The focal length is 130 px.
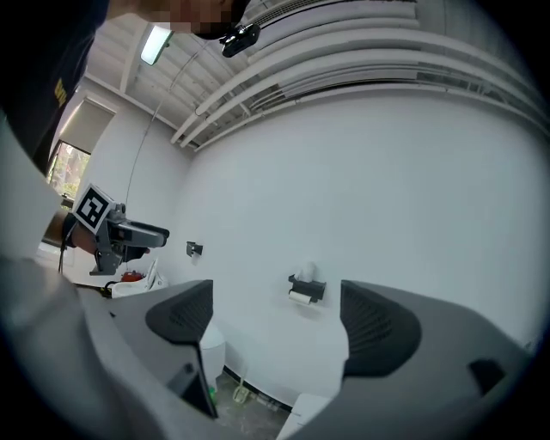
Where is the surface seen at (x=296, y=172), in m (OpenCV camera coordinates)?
(0.144, -0.290, 0.800)

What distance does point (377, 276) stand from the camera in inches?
17.64

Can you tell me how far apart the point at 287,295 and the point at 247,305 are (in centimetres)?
31.4

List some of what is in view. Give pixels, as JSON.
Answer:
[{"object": "holder", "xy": [306, 289]}]

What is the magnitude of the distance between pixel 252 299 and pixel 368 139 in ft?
3.999

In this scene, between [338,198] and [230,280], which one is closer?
[338,198]

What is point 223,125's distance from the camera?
1670 mm

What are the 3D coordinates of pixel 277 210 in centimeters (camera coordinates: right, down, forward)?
(1.5, -3.9, 80.2)

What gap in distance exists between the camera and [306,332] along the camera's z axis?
527 mm

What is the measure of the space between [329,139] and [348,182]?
1.142 ft

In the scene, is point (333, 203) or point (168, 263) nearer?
point (333, 203)

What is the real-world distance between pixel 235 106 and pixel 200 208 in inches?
54.70

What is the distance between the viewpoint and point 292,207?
752 mm

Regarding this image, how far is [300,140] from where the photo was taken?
85.6 centimetres

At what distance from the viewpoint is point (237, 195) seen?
1.039m

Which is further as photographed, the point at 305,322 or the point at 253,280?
the point at 253,280

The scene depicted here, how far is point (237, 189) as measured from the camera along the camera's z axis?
105.9 cm

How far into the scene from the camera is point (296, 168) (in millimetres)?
812
